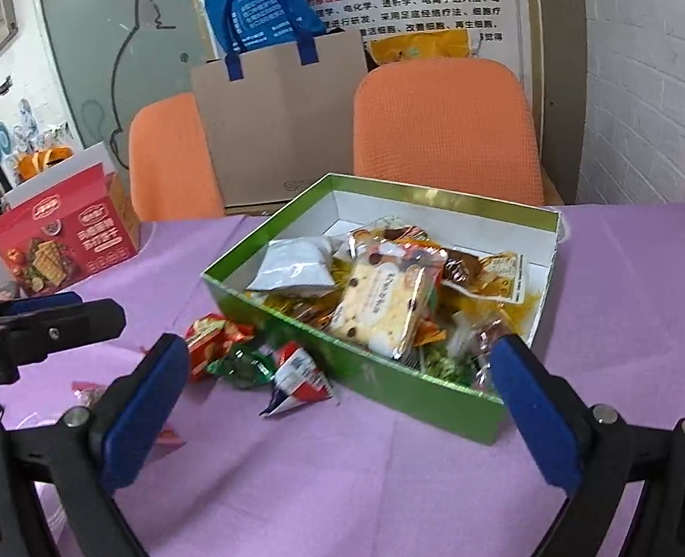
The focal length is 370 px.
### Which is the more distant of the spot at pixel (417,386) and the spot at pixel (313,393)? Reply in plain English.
My answer is the spot at pixel (313,393).

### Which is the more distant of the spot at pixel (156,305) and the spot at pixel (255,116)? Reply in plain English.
My answer is the spot at pixel (255,116).

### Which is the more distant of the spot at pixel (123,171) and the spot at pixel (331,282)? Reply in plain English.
My answer is the spot at pixel (123,171).

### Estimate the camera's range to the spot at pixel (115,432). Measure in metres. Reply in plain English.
Roughly 0.066 meters.

